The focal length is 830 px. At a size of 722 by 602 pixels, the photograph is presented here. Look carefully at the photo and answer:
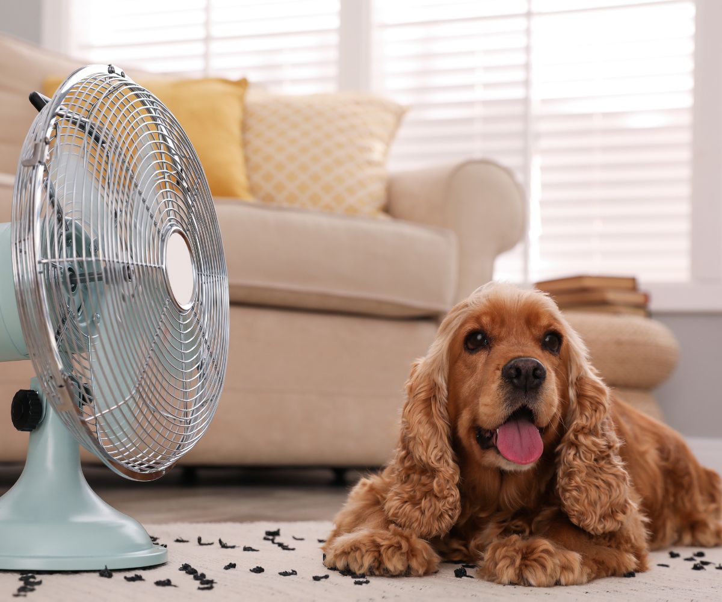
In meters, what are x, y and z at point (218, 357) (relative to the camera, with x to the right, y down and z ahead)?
(-0.25, 0.10, 1.44)

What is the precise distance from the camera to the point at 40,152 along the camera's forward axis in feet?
3.36

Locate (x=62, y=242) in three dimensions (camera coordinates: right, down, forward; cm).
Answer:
(-39, -8, 109)

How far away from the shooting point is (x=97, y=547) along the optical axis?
125 centimetres

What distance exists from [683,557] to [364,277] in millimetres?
1249

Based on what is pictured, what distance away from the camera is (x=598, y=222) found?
4152 millimetres

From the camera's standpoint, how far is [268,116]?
3346mm

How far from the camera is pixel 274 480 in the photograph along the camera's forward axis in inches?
119

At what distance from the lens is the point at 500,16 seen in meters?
4.28

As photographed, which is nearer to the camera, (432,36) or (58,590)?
(58,590)

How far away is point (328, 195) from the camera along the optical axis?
3182 mm

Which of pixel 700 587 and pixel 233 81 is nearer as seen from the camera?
pixel 700 587

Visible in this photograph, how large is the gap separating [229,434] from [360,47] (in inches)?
105

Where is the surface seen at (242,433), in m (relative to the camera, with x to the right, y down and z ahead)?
(-0.35, 0.39, 2.43)

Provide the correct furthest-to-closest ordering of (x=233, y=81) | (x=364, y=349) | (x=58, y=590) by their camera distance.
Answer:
(x=233, y=81) > (x=364, y=349) > (x=58, y=590)

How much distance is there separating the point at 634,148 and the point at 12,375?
124 inches

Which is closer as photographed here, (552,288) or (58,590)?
(58,590)

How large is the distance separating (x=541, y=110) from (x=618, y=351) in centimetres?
146

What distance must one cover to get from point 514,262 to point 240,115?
165 cm

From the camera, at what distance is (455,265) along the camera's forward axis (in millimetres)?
2746

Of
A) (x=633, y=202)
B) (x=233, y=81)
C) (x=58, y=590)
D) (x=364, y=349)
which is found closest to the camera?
(x=58, y=590)

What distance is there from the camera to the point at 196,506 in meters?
2.20

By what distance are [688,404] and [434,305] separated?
188 cm
